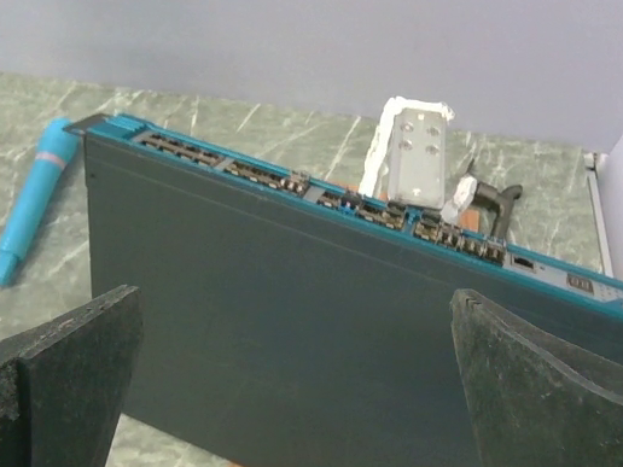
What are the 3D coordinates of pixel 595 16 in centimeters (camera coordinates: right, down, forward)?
(32.5, -24.8, 59.1)

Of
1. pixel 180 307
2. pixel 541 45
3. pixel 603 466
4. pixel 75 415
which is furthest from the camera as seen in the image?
pixel 541 45

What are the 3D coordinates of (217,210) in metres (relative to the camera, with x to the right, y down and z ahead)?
(-0.063, -0.016, 0.356)

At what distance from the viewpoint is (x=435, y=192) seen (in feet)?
1.183

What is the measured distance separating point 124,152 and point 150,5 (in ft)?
1.315

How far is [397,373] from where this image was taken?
374 mm

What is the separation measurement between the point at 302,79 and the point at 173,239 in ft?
1.382

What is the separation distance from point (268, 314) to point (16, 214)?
41.7cm

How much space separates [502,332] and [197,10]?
0.664m

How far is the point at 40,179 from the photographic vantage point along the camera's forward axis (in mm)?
660

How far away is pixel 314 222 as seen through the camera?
336 millimetres

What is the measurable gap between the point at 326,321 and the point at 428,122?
17.1 cm

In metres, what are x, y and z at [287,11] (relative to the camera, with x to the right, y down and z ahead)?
(-0.029, -0.276, 0.649)

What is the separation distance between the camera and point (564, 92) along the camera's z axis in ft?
2.238

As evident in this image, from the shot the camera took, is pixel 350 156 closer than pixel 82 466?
No

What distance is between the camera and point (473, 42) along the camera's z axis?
0.645 meters

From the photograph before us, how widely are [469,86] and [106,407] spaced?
2.212ft

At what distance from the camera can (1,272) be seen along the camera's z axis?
60.4cm

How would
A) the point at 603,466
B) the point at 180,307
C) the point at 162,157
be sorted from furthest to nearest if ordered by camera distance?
the point at 180,307 > the point at 162,157 > the point at 603,466

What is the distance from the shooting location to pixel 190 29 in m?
0.693

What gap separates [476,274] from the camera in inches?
12.48

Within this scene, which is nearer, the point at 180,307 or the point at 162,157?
the point at 162,157

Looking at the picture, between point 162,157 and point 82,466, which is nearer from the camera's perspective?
point 82,466
